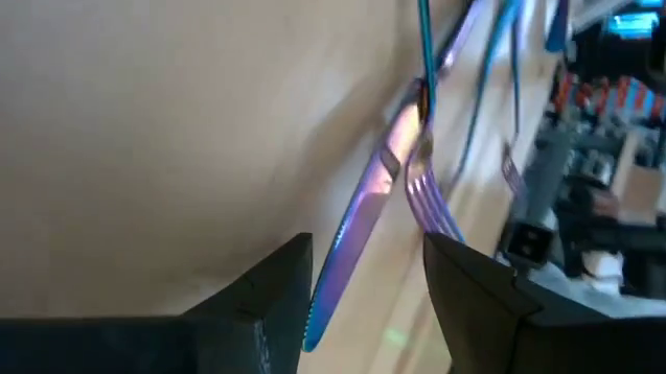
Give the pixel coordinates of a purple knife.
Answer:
[360, 218]

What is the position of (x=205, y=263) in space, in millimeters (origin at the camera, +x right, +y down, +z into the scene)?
(-34, 21, 91)

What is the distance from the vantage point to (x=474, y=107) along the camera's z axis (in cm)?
22.6

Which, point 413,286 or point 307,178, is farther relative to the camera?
point 413,286

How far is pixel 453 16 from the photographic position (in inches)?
6.73

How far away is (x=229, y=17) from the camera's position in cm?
7.9

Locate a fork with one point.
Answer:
(428, 197)

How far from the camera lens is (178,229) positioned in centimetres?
8.3

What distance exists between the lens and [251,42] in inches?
3.37

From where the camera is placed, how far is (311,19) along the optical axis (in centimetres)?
10.0

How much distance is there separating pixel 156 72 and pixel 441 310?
88 mm

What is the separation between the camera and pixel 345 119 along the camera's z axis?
0.411 ft

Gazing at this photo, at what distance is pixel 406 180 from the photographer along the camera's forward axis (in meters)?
0.166

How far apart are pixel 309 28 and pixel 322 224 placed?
0.068 meters

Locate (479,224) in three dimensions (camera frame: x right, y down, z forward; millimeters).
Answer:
(139, 35, 319)

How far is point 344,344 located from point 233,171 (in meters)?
0.119

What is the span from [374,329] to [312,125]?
0.448 feet

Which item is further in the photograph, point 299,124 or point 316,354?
point 316,354

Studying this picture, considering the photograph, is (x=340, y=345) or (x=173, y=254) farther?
(x=340, y=345)
